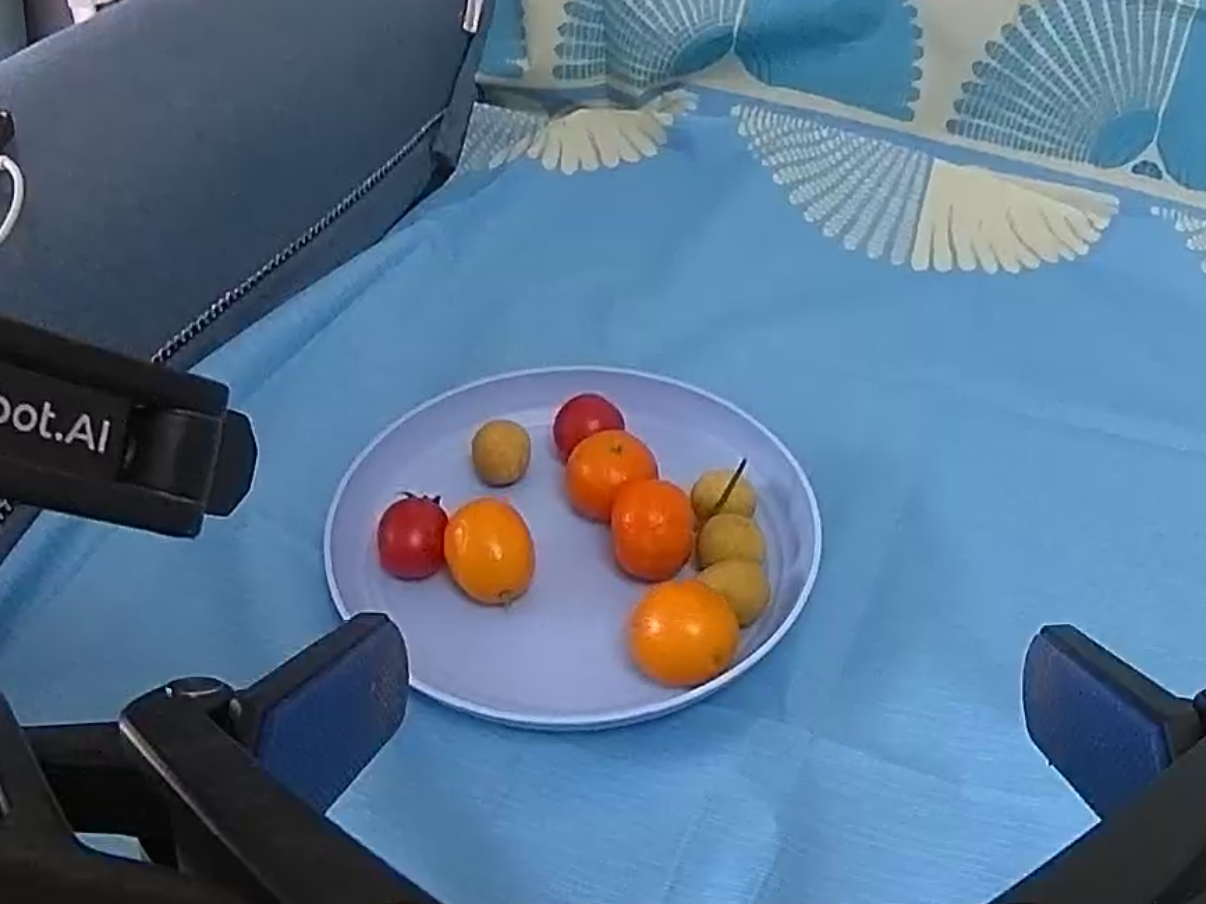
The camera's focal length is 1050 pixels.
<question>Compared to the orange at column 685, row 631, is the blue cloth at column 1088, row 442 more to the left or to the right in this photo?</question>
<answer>right</answer>
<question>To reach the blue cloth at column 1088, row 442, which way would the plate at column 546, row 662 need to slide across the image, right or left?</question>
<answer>right</answer>
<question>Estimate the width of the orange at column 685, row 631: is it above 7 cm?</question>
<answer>No.</answer>
